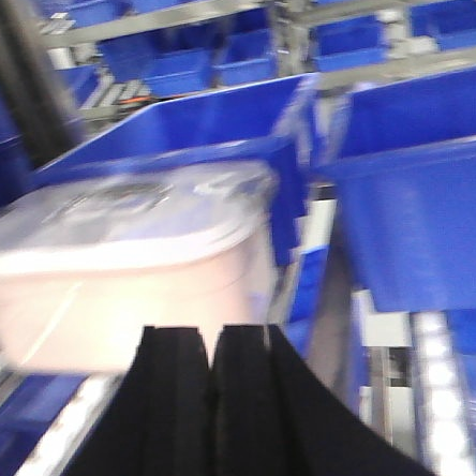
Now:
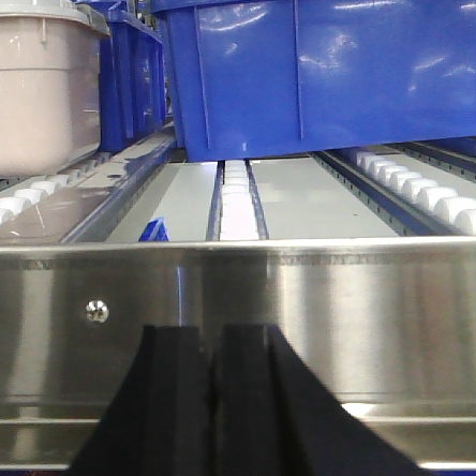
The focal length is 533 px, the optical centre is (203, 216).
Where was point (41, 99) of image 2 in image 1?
[224, 314]
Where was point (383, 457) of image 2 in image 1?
on the gripper
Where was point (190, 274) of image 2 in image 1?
out of view
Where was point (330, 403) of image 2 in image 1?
on the gripper
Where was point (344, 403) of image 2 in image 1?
out of view
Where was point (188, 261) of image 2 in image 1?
out of view
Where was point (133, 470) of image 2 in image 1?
on the gripper
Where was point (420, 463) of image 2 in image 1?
out of view
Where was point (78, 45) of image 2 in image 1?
[252, 240]
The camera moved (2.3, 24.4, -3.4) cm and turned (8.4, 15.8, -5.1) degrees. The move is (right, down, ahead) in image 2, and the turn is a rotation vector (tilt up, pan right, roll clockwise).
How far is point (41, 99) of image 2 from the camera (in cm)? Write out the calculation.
Match in image 1: (224, 314)
Lens distortion: small
Without the rotation = (224, 314) rotated by (-8.4, -15.8, 5.1) degrees = (59, 397)
Parallax in y = 397 − 99 = 298 px
Pixels from centre = 397 − 216 = 181 px
Depth = (focal length × move down − pixels from centre × move ahead) / parallax = (533 × 24.4 − 181 × (-3.4)) / 298 = (13005.2 − (-615.4)) / 298 = 13620.6 / 298 = 45.7 cm
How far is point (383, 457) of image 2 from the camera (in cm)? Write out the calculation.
Match in image 1: it moves with the camera, so can't triangulate
Estimated depth ≈ 7.0 cm
